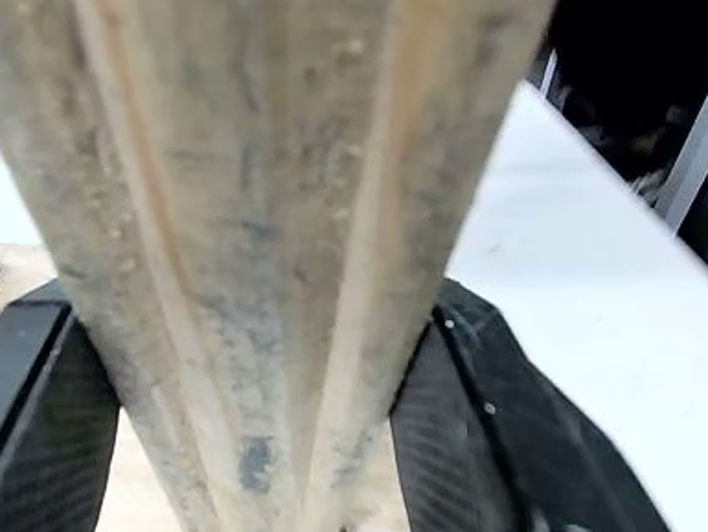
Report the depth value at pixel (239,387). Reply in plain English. The distance between the lens and pixel (239,387) is 0.072 metres.
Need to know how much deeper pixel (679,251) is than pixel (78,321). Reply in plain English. Measured from the camera, pixel (679,251) sits behind pixel (78,321) by 0.212 metres.
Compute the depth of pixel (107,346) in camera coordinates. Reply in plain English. Looking through the camera, pixel (107,346) is about 0.067 metres away.
